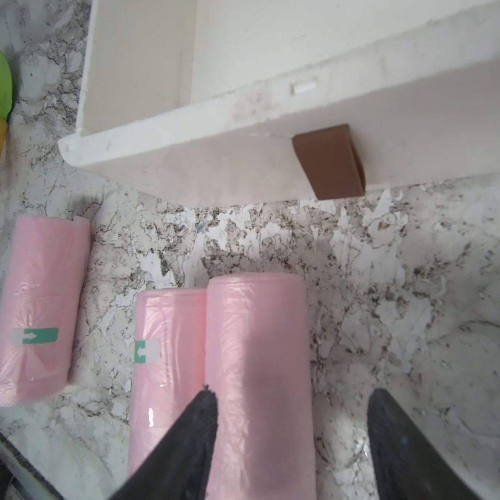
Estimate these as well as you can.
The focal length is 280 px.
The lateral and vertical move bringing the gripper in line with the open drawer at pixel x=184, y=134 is 1.5 inches to the left and 3.0 inches up.
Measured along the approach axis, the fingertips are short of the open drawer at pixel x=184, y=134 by 1.8 inches.
